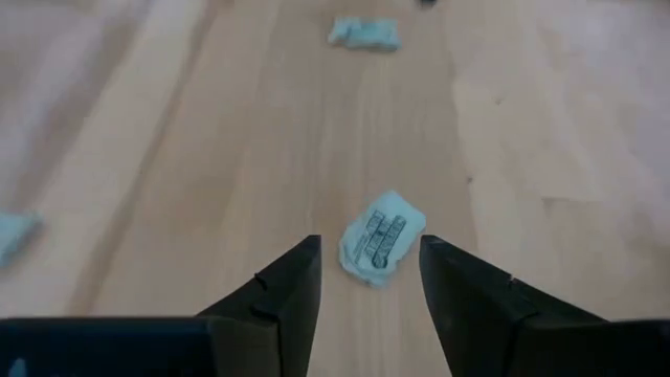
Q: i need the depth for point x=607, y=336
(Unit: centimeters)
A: 4.1 centimeters
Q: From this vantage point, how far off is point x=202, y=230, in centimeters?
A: 17.0 centimeters
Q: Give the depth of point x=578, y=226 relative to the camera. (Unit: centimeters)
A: 20.0 centimeters
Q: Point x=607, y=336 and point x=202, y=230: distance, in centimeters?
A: 16.4 centimeters
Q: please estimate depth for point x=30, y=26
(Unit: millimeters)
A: 230 millimeters
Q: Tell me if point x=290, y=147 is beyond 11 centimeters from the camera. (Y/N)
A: Y
